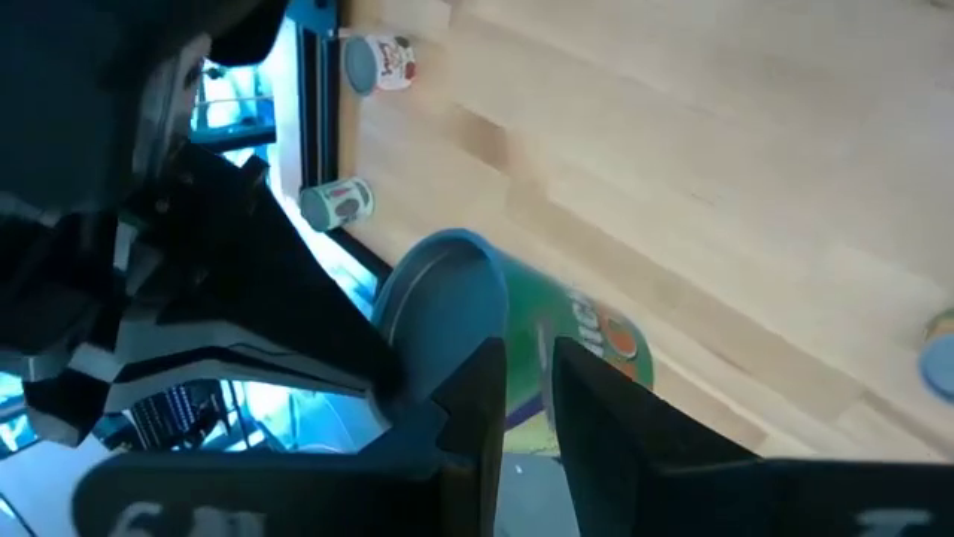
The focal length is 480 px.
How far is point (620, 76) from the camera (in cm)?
40.8
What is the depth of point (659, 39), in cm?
37.6
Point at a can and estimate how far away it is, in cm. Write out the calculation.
Pixel: (379, 54)
Endpoints: (345, 66), (415, 62)
Span in the image = √((415 - 345)² + (66 - 62)²) = 70 px
Real span ≈ 8.0 cm
Depth = focal length × real span / span in the image = 480 × 8.0 / 70 = 54.9 cm
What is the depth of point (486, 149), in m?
0.536
